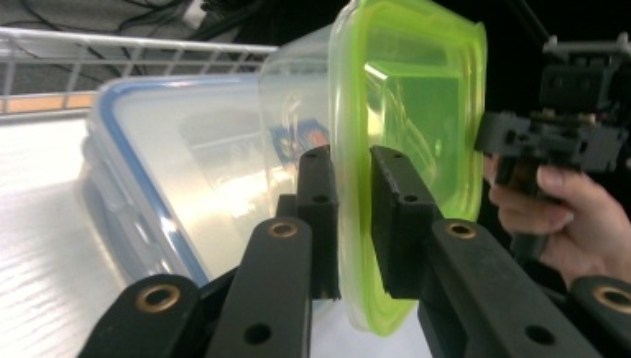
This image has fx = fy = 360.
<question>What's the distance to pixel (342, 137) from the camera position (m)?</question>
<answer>0.108 m</answer>
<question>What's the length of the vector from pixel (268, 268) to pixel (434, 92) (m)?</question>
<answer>0.167 m</answer>
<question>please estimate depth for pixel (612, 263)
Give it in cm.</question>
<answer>26.7 cm</answer>
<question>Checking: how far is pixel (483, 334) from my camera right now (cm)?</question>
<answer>5.1 cm</answer>
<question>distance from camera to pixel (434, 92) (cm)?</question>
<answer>19.8 cm</answer>
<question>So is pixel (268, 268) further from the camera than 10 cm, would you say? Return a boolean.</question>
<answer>false</answer>
